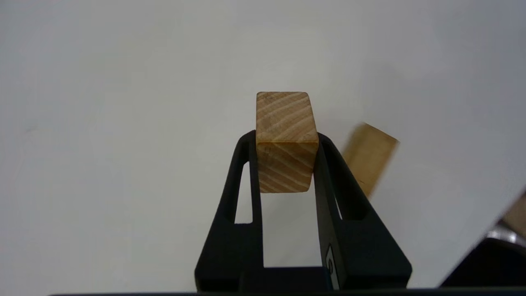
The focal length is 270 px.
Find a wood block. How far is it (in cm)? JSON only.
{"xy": [287, 139], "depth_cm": 10.5}
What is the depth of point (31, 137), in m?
0.28
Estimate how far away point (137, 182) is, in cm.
27.1
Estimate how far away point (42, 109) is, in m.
0.28
